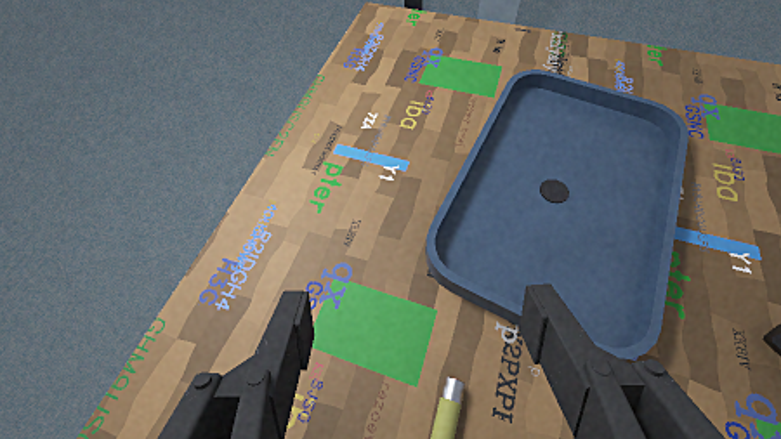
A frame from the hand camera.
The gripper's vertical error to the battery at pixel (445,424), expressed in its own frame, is 0.132 m down.
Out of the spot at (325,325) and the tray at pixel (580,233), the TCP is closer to the spot at (325,325).
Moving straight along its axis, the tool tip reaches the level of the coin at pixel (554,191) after 0.193 m.
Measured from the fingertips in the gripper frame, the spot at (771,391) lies 0.248 m right, 0.126 m down and 0.056 m forward.
